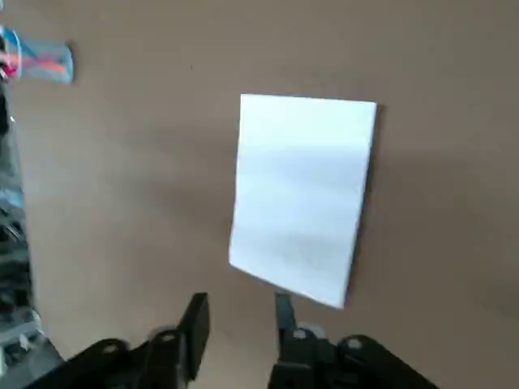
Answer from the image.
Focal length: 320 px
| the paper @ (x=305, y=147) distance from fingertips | 22.0cm |
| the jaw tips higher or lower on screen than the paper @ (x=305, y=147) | lower |
